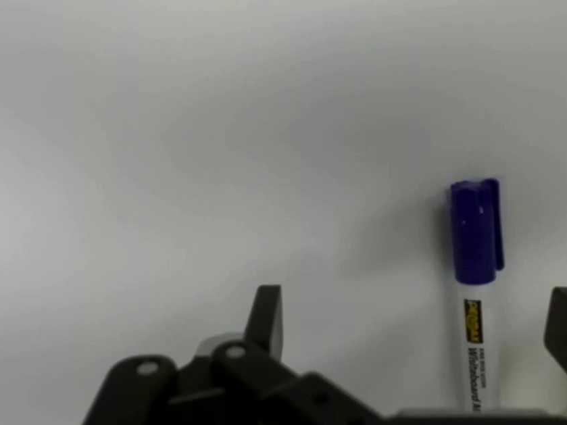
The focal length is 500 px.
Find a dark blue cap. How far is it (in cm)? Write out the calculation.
Location: (476, 232)
Edges: (473, 182), (480, 284)
Size in the image = sqrt((480 - 473)^2 + (284 - 182)^2) = 102 px
True size: about 3.9 cm
Depth = focal length * true size / size in the image = 500 * 3.9 / 102 = 19.1 cm
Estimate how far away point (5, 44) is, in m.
0.165
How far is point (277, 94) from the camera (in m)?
0.175
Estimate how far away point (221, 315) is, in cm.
20.3
